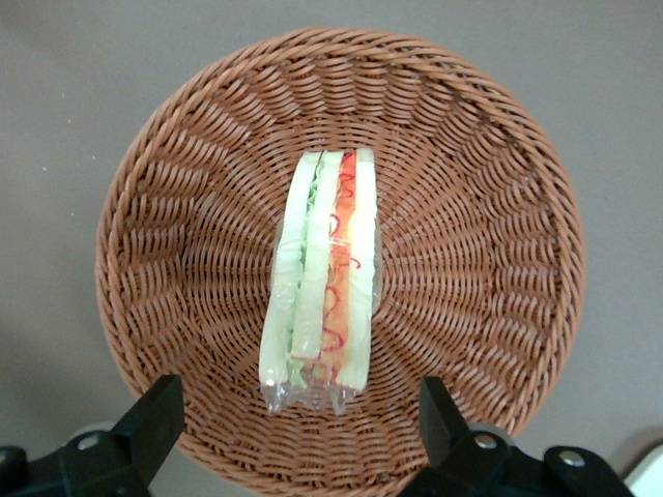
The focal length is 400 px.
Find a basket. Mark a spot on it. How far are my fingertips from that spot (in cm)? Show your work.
Where the fingertips would meet: pixel (304, 382), depth ≈ 16.3 cm
Basket: pixel (185, 207), depth ≈ 27.0 cm
Ahead = object depth - fingertip depth = 27.0 - 16.3 = 10.7 cm
Right of the fingertips ≈ -8.8 cm
Down from the fingertips ≈ -8.4 cm
Straight-line distance = sqrt(ahead^2 + right^2 + down^2) = sqrt(10.7^2 + (-8.8)^2 + (-8.4)^2) = 16.2 cm
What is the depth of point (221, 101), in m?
0.234
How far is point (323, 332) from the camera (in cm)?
17.5
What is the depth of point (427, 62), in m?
0.221
